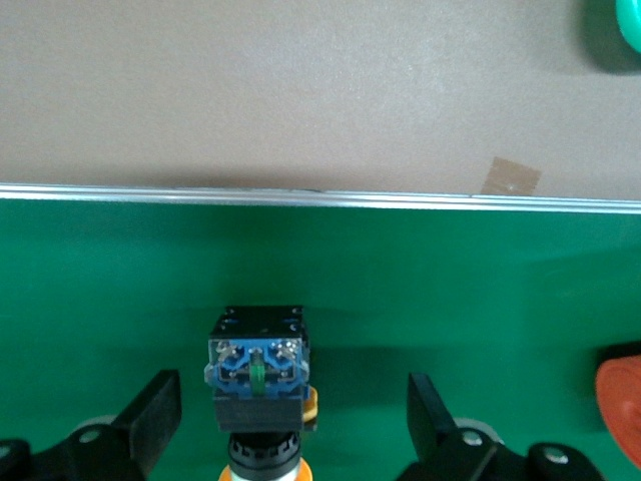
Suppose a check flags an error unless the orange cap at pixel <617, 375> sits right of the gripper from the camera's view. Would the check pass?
yes

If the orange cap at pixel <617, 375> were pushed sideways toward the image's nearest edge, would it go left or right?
right

